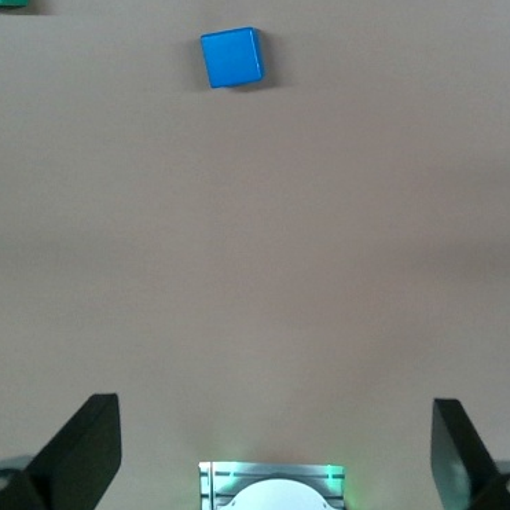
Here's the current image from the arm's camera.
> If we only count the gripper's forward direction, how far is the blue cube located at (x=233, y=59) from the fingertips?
Depth-wise, along the approach, the blue cube located at (x=233, y=59) lies in front of the fingers by 36.1 centimeters.
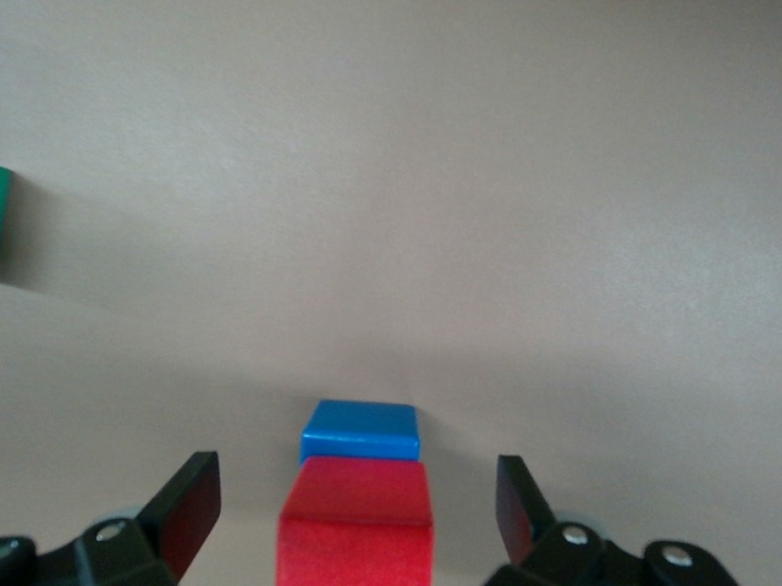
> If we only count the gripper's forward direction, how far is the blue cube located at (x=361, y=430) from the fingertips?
Depth-wise, along the approach, the blue cube located at (x=361, y=430) lies in front of the fingers by 3.8 centimeters.
